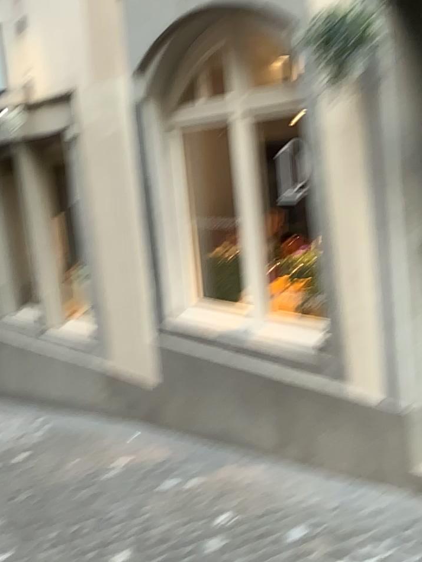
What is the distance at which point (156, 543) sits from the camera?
4.07 m

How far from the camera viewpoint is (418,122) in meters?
4.04

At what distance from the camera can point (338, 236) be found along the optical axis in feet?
14.6

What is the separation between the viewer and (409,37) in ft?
13.3

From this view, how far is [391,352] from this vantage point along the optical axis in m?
4.22

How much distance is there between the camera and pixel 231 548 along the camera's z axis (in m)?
3.87

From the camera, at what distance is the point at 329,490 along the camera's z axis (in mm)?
4457
